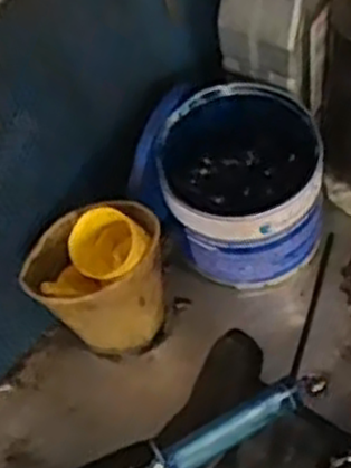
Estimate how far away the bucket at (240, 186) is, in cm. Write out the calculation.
Edge pixels: (240, 82), (240, 288)
Actual size ≈ 13.6 cm
Size in the image = 288 − 82 = 206 px
Focal length ≈ 870 px
Depth = focal length × actual size / size in the image = 870 × 13.6 / 206 = 57.4 cm
